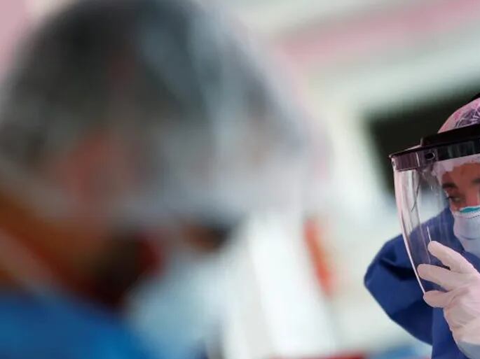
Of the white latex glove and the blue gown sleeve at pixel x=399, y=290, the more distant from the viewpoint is the blue gown sleeve.
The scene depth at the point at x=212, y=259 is 1.67 m.
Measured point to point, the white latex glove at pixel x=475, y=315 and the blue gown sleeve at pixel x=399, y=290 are 0.27 m apart.
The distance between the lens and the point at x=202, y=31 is 1.62 m.
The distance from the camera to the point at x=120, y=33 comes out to 1.58 m.
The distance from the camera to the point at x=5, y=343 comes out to 1.46 m.
